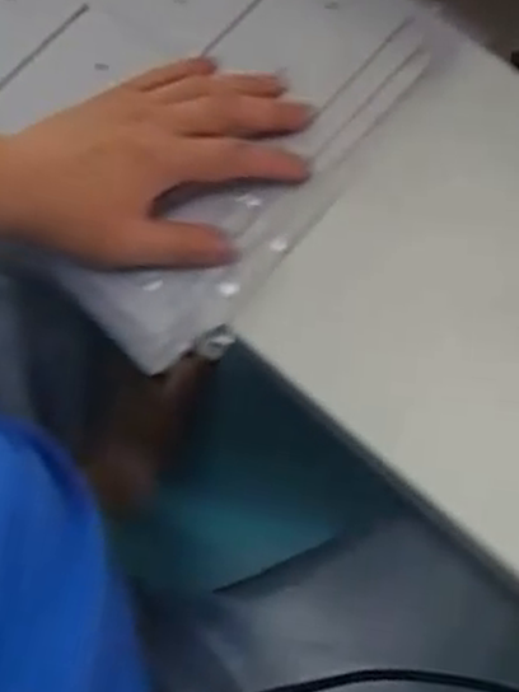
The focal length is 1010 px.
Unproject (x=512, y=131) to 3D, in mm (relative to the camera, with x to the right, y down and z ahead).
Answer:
(151, -128, 594)

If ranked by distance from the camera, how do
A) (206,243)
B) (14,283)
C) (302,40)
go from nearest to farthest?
(206,243) → (302,40) → (14,283)

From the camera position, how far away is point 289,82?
1.976 ft

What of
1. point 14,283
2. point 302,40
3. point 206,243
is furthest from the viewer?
point 14,283

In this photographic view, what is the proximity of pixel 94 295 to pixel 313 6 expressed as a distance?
0.226 m

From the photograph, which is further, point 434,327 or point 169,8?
point 169,8

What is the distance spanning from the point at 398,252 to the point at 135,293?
0.494ft

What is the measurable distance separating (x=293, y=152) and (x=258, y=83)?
1.87 inches

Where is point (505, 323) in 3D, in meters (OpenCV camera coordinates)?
(0.136, -0.013, 0.557)

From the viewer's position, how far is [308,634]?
588 millimetres

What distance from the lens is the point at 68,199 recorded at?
543 mm

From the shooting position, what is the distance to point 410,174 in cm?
58.4

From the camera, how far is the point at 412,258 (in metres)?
0.571

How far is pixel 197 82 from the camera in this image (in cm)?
57.5

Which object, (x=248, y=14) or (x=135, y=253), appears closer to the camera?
(x=135, y=253)

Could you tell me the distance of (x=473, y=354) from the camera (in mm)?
552

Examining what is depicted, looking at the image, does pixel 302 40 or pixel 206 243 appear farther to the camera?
pixel 302 40

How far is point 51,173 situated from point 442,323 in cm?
22.8

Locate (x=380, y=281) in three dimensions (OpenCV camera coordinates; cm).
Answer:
(6.9, -3.7, 56.9)

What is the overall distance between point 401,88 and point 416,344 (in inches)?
6.39

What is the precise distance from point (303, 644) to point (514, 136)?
0.319 metres

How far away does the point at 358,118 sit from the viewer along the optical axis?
59.5 cm

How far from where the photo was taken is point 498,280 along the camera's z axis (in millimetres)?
565
